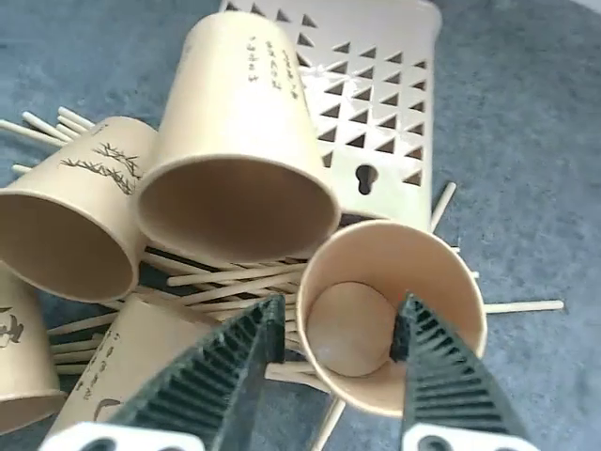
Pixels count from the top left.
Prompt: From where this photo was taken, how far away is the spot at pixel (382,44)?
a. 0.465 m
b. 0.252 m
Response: b. 0.252 m

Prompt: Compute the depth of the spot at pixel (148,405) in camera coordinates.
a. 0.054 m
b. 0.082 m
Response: b. 0.082 m

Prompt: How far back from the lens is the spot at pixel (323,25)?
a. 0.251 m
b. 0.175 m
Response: a. 0.251 m

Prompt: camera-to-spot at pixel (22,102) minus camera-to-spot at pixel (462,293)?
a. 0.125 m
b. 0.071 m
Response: a. 0.125 m

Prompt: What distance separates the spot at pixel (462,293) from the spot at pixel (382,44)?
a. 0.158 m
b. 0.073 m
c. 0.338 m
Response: a. 0.158 m

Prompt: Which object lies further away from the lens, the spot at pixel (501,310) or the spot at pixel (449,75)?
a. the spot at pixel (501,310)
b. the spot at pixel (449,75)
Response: b. the spot at pixel (449,75)

